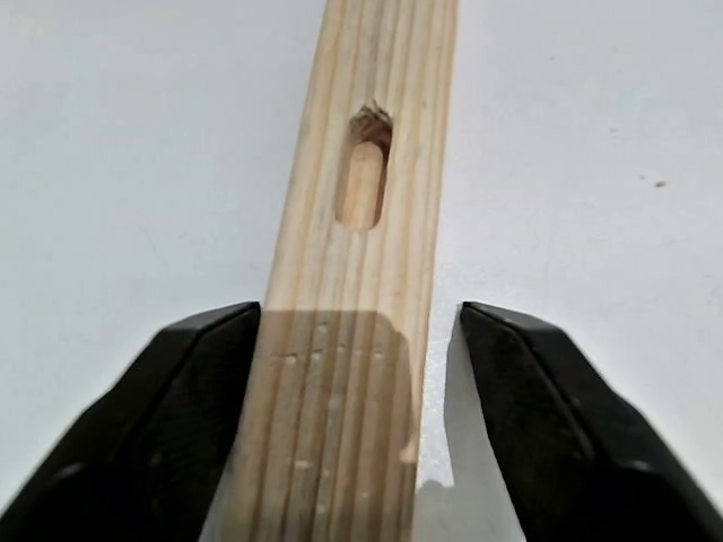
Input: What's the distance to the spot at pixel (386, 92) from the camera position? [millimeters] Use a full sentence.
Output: The z-distance from the camera to the spot at pixel (386, 92) is 96 millimeters.
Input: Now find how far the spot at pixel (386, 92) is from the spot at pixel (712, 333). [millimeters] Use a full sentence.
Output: The distance separating the spot at pixel (712, 333) and the spot at pixel (386, 92) is roughly 118 millimeters.
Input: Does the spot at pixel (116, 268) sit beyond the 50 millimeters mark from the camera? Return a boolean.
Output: True
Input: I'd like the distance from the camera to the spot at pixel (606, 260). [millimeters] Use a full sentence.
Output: Relative to the camera, the spot at pixel (606, 260) sits at a depth of 106 millimeters.
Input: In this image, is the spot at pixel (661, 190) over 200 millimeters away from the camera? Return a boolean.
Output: False
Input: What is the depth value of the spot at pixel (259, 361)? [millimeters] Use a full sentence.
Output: From the lens, the spot at pixel (259, 361) is about 81 millimeters away.
